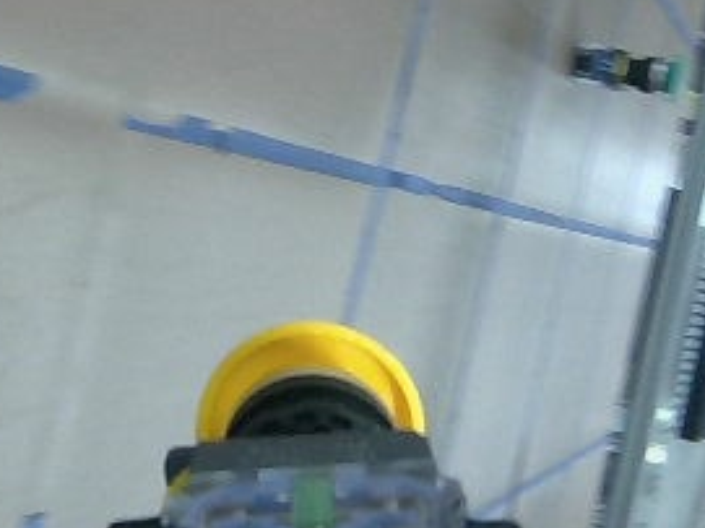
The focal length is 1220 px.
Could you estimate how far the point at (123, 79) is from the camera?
Relative to the camera, the point at (123, 79) sits at a depth of 38.9 cm.
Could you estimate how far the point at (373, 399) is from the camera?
Relative to the camera, the point at (373, 399) sits at a depth of 20.4 cm.
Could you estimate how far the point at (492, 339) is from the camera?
Relative to the camera, the point at (492, 339) sits at a depth of 86.0 cm.
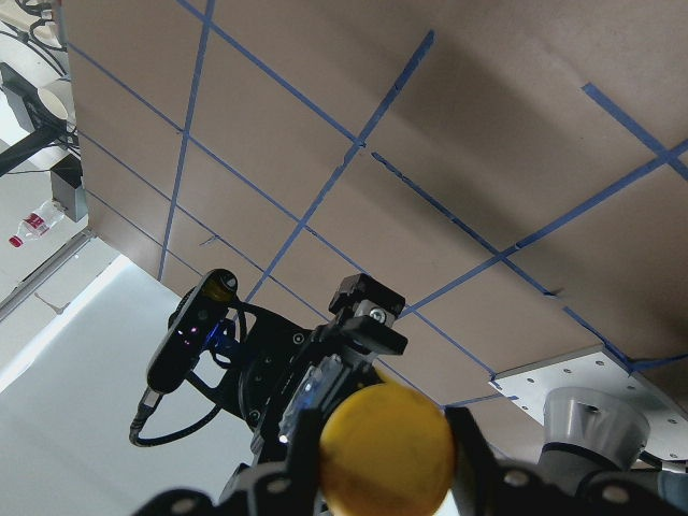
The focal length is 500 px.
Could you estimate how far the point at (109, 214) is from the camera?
Relative to the camera, the point at (109, 214) sits at a depth of 120.0 cm.
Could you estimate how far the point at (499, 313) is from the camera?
Relative to the camera, the point at (499, 313) sits at a depth of 74.8 cm.
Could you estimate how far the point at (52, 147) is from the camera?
Relative to the camera, the point at (52, 147) sits at a depth of 122.1 cm.
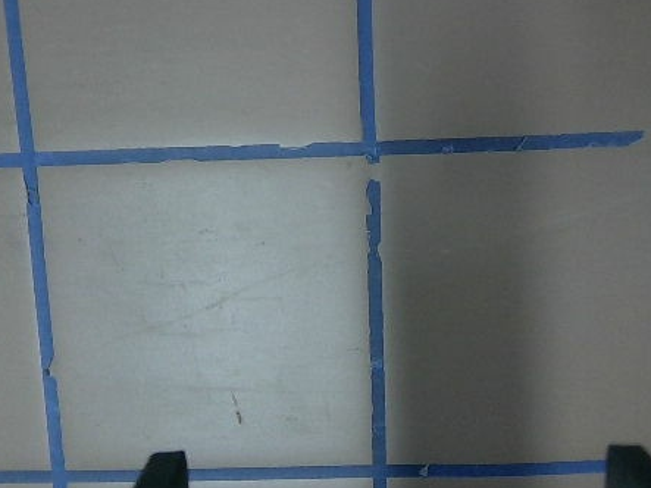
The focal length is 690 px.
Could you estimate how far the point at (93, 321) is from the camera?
Relative to the camera, the point at (93, 321) sits at a depth of 50.0 cm.
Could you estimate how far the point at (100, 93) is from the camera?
Relative to the camera, the point at (100, 93) sits at a depth of 46.5 cm.
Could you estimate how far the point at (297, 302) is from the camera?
Relative to the camera, the point at (297, 302) sits at a depth of 49.0 cm.
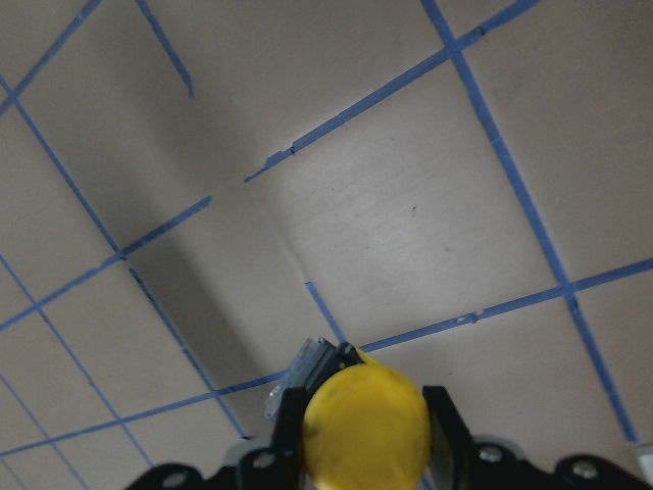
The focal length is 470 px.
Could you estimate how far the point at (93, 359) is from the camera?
Relative to the camera, the point at (93, 359) sits at a depth of 75.8 cm.
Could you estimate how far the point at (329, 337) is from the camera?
Relative to the camera, the point at (329, 337) sits at a depth of 56.6 cm.
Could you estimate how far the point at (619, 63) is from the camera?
Relative to the camera, the point at (619, 63) sits at a depth of 35.7 cm.
